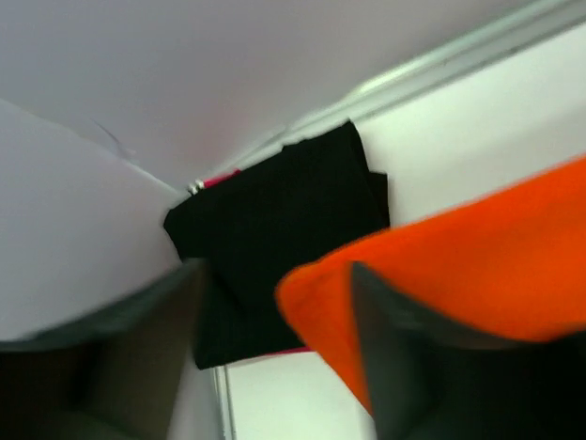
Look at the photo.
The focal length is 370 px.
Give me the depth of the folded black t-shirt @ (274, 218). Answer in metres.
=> Its depth is about 0.438 m.
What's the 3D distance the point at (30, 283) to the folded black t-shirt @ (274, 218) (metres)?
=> About 0.262 m.
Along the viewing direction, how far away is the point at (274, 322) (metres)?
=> Roughly 0.414 m from the viewpoint.
